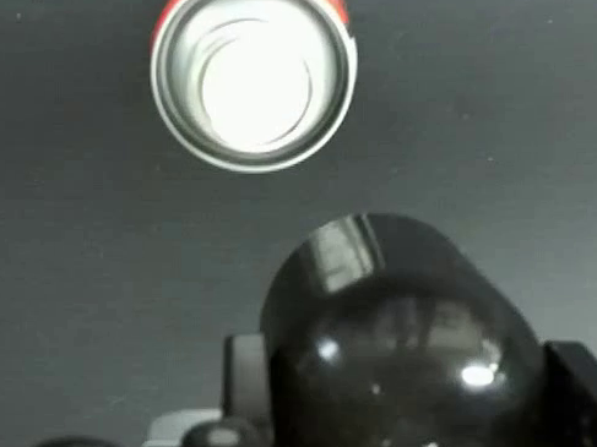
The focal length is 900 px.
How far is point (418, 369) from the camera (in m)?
0.152
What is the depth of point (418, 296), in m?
0.158
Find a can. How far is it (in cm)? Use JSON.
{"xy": [254, 44], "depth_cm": 21.2}
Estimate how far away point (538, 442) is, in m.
0.159
